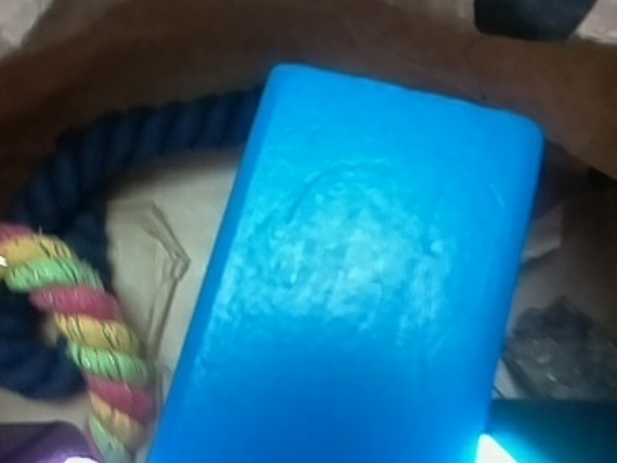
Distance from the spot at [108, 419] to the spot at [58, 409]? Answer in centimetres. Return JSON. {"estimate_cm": 2.6}
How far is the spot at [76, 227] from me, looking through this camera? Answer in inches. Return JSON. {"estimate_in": 7.0}
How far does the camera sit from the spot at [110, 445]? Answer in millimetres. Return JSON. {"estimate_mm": 155}
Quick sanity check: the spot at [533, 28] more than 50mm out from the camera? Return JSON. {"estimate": true}
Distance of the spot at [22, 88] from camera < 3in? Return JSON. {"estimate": false}
